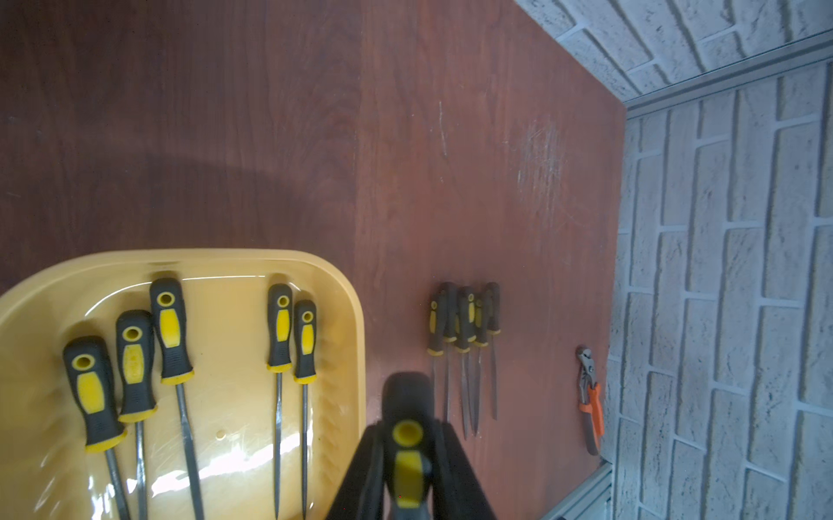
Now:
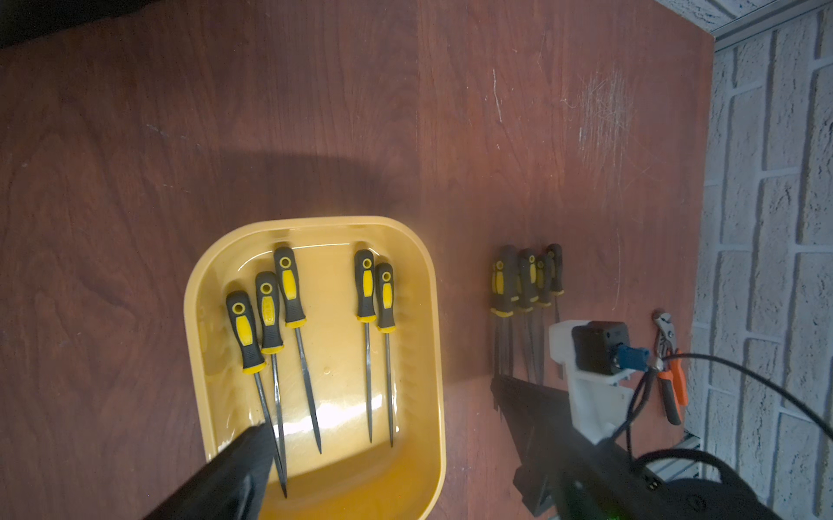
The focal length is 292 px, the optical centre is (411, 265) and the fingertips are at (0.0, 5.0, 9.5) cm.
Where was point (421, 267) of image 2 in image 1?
[347, 309]
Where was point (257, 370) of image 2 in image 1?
[111, 445]
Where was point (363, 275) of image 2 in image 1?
[278, 315]
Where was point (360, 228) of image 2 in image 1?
[274, 261]
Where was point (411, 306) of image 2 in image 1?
[334, 352]
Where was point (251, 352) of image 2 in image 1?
[102, 422]
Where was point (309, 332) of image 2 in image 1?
[197, 387]
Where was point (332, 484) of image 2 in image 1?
out of view
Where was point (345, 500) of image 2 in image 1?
out of view
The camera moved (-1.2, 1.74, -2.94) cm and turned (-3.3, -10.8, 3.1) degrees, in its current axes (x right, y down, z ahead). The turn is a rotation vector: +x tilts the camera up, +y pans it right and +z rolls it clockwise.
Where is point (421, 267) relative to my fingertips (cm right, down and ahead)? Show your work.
Same point in image 1: (347, 309)
Lens distortion: small, but non-square pixels can throw off triangulation
Depth by eye: about 23.9 cm
Right of the camera = (x - centre x) * depth / focal length = (421 - 411) * 23.9 / 292 = 0.8 cm
Down from the camera = (y - centre y) * depth / focal length = (267 - 265) * 23.9 / 292 = 0.2 cm
Offset = (right, down, depth) - fingertips = (0.8, 0.2, 23.9) - (0.0, 5.0, 9.5) = (0.8, -4.8, 14.4) cm
Between the fingers? no
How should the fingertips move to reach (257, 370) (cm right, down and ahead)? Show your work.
Same point in image 1: (111, 445)
Lens distortion: small
Without the rotation = (111, 445) rotated by (3.3, 10.8, -3.1) degrees = (221, 411)
Disparity in y = 411 - 370 = 41 px
Pixels from centre = 411 - 265 = 146 px
Depth = (focal length * move down - pixels from centre * move ahead) / disparity = (292 * 1.74 - 146 * (-2.94)) / 41 = (508.08 - (-429.24)) / 41 = 937.32 / 41 = 22.9 cm
Right of the camera: about -12.1 cm
Down from the camera: about 7.7 cm
Offset = (right, down, depth) - fingertips = (-12.1, 7.7, 22.9) - (0.0, 5.0, 9.5) = (-12.1, 2.7, 13.4) cm
Between the fingers? no
